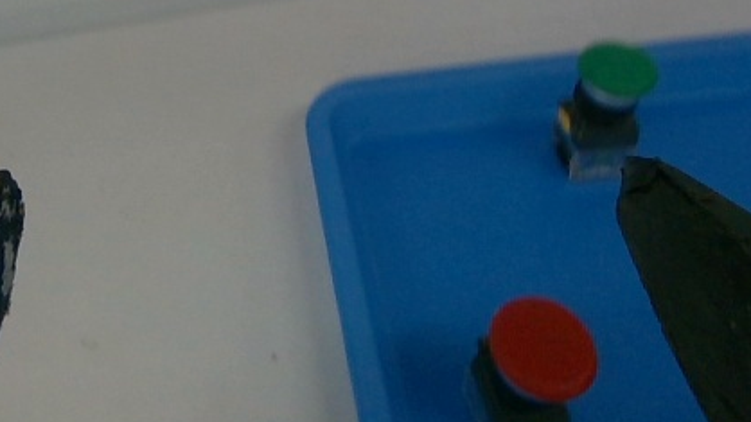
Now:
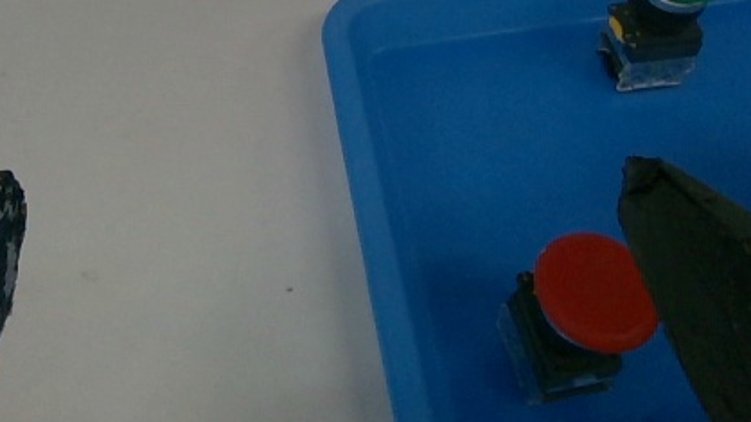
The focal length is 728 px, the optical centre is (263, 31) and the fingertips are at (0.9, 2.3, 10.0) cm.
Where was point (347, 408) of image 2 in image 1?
out of view
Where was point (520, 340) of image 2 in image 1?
[482, 402]
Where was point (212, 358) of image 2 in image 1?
[201, 420]
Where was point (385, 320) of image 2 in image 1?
[360, 381]
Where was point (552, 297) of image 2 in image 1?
[506, 355]
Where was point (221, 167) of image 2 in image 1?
[212, 244]
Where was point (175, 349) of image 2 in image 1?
[166, 412]
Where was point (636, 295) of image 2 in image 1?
[577, 350]
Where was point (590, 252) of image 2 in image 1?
[536, 313]
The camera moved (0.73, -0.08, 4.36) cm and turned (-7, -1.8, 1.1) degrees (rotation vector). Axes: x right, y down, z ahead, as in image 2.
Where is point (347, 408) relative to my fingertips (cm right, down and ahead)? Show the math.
Same point in image 1: out of view, so can't triangulate
Estimated depth ~ 27.9 cm
Right of the camera ~ 3.2 cm
Down from the camera ~ 14.6 cm
Offset = (right, down, depth) - fingertips = (3.2, 14.6, 27.9) - (0.9, 2.3, 10.0) = (2.3, 12.3, 17.9) cm
If I closed now, would that point be between the fingertips? no
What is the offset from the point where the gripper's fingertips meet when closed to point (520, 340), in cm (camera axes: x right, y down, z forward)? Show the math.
Same point in image 1: (482, 402)
Lens distortion: small
Corrected for the turn = (482, 402) rotated by (7, 1.8, -1.1) degrees = (501, 295)
Disparity in y = 295 - 340 = -45 px
Pixels from centre = 295 - 31 = 264 px
Depth = (focal length * move down - pixels from centre * move ahead) / disparity = (728 * (-0.08) - 264 * 4.36) / (-45) = (-58.24 - 1151.04) / (-45) = -1209.28 / (-45) = 26.9 cm
Right of the camera = (x - centre x) * depth / focal length = (520 - 263) * 26.9 / 728 = 9.5 cm
Down from the camera = (y - centre y) * depth / focal length = (340 - 31) * 26.9 / 728 = 11.4 cm
Offset = (right, down, depth) - fingertips = (9.5, 11.4, 26.9) - (0.9, 2.3, 10.0) = (8.6, 9.1, 16.9) cm
If I closed now, would that point be between the fingertips? no
